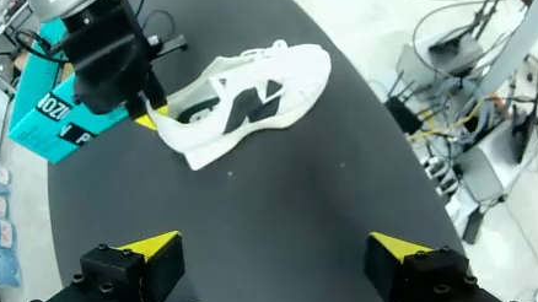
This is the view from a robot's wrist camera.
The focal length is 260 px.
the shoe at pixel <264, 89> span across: 0.12 metres
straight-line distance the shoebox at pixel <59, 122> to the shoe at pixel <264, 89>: 0.40 metres
